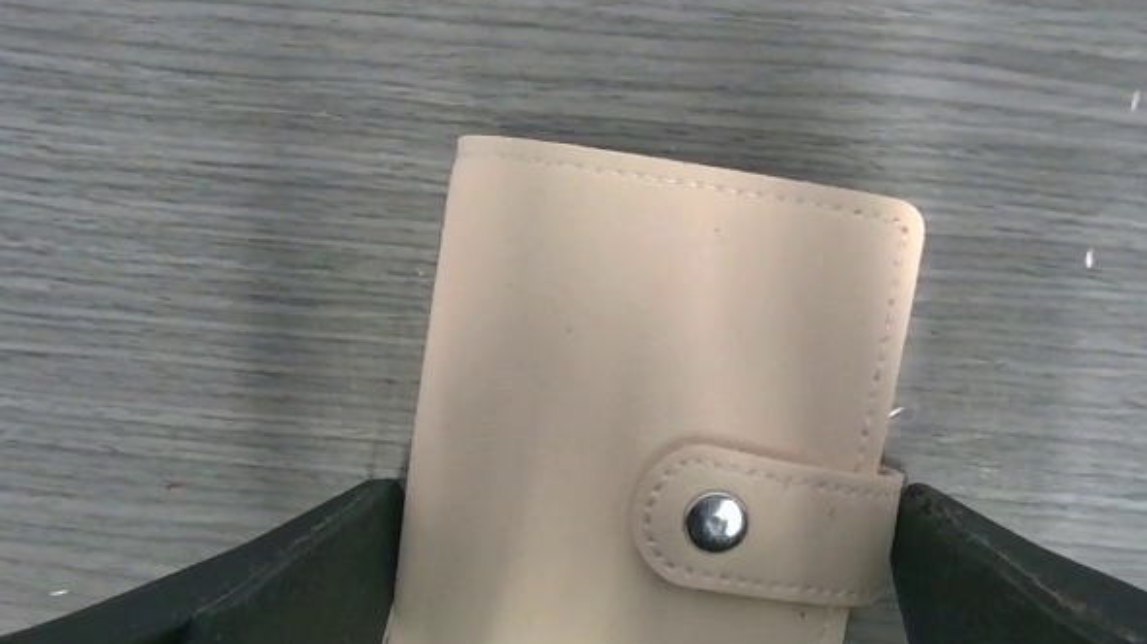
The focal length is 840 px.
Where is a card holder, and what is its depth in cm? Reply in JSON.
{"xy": [653, 489], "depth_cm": 12.7}
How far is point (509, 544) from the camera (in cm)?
13.2
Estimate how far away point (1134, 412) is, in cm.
14.8
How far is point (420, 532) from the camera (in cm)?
13.6
